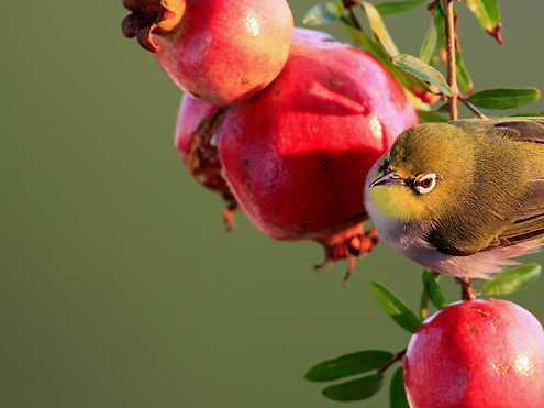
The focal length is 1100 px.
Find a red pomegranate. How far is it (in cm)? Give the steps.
Position in the image: (313, 144)
Endpoints: (282, 239), (346, 45)
Size in pixels = sqrt((346 - 282)^2 + (239 - 45)^2) = 204 px
Actual size ≈ 6.3 cm
Depth = focal length * actual size / size in pixels = 1100 * 6.3 / 204 = 34.0 cm
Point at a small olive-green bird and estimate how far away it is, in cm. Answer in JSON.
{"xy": [503, 184], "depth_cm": 34.0}
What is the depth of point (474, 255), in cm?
33.2
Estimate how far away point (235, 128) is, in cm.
34.2
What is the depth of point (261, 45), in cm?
32.4
